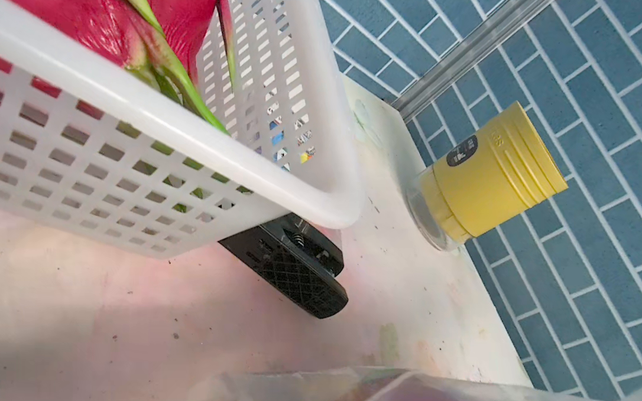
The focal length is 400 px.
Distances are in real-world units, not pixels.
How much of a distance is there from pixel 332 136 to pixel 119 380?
14.0 centimetres

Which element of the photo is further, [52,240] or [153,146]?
[52,240]

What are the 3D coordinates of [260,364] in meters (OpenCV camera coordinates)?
(-0.035, 0.089, 0.214)

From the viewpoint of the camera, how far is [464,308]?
522 mm

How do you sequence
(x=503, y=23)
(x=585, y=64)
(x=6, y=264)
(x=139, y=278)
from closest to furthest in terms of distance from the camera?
1. (x=6, y=264)
2. (x=139, y=278)
3. (x=585, y=64)
4. (x=503, y=23)

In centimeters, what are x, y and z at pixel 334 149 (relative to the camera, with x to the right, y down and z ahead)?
(0.5, -1.9, 18.9)

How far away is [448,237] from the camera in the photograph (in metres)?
0.538

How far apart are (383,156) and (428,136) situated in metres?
0.236

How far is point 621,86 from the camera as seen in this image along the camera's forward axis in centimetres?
62.5

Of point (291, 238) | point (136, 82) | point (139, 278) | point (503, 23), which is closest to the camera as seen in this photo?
point (136, 82)

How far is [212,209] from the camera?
0.507 ft

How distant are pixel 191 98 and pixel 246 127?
0.194 ft

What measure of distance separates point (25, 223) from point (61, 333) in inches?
1.91

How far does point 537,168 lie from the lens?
472 millimetres

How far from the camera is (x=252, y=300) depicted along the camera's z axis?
0.237 m

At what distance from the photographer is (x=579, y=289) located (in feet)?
1.996

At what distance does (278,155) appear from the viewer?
0.209m

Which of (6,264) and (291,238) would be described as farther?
(291,238)

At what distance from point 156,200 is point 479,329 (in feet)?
1.628

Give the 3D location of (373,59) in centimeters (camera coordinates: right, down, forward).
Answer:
(7.7, -19.6, 68.2)

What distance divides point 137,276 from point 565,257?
2.081 feet

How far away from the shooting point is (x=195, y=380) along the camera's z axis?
7.04 inches

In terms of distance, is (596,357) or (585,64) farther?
(585,64)
